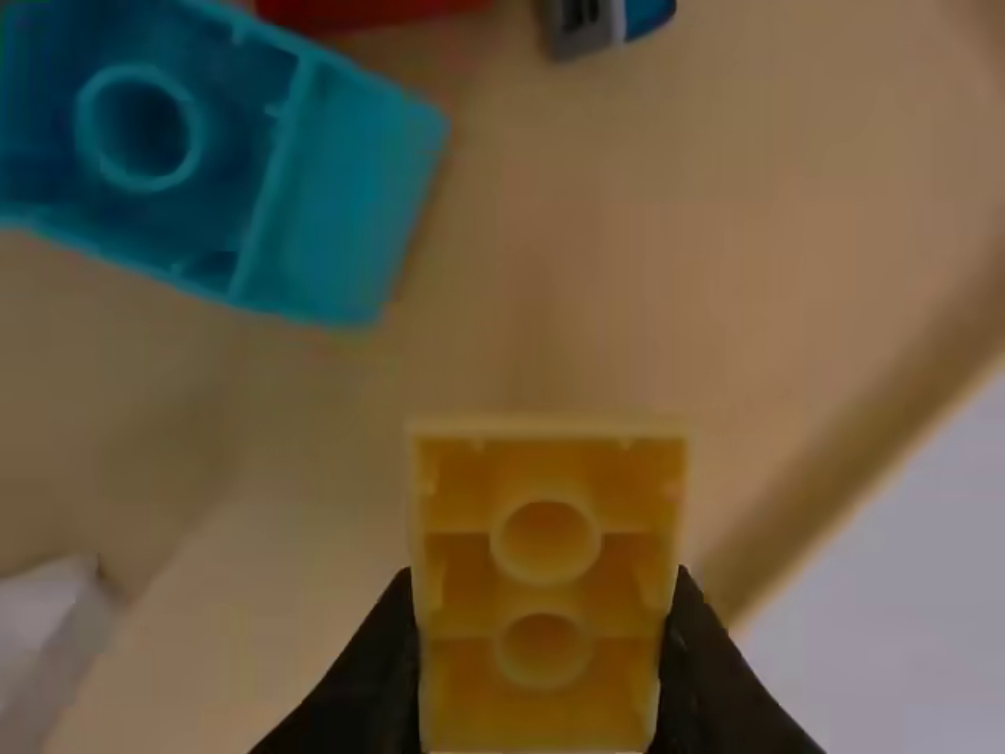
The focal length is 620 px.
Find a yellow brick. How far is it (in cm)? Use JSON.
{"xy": [540, 589], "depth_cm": 7.2}
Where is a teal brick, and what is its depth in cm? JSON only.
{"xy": [339, 190], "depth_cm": 8.0}
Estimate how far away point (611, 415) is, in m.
0.114
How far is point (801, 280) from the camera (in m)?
0.109
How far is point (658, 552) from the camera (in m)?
0.072
